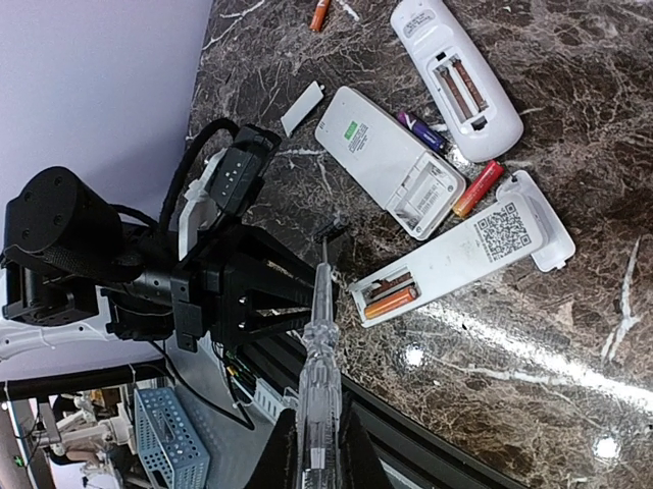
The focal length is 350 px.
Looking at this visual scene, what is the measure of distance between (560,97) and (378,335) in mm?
220

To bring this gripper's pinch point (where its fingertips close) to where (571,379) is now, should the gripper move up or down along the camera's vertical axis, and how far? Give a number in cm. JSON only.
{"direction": "down", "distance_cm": 3.0}

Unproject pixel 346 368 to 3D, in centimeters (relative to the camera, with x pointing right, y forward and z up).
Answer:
(2.7, 30.2, -11.1)

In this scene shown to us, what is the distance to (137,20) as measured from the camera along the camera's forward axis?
47.0 centimetres

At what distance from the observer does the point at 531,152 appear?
0.181 meters

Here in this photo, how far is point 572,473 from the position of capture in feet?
0.497

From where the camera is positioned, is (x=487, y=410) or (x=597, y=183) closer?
(x=597, y=183)

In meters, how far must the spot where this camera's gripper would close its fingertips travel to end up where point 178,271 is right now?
0.139

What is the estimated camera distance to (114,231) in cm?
20.7

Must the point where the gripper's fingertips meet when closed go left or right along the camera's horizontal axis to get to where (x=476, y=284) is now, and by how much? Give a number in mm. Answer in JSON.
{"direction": "right", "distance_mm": 105}

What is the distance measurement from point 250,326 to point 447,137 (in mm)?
189

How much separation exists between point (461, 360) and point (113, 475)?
11.900 ft

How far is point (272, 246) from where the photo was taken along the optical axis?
247mm

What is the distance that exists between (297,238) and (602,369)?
0.926 feet

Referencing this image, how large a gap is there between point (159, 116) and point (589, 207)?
0.627 metres

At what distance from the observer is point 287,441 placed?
73 millimetres

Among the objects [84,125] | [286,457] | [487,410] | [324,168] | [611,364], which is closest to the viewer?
[286,457]

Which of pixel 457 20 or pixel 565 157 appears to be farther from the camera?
pixel 457 20

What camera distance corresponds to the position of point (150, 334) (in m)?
0.388

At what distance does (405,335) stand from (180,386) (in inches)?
21.82

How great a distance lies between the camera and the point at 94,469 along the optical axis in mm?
2441

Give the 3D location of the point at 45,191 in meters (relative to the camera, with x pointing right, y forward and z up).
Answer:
(-0.164, 0.166, 0.033)

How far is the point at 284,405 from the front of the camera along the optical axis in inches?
14.33

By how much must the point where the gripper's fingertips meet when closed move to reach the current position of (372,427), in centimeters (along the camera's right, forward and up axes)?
(4.9, 18.5, -11.0)

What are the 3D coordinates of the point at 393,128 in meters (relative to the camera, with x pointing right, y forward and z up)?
(0.054, 0.236, 0.083)

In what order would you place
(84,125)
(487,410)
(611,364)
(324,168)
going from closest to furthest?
(611,364), (487,410), (324,168), (84,125)
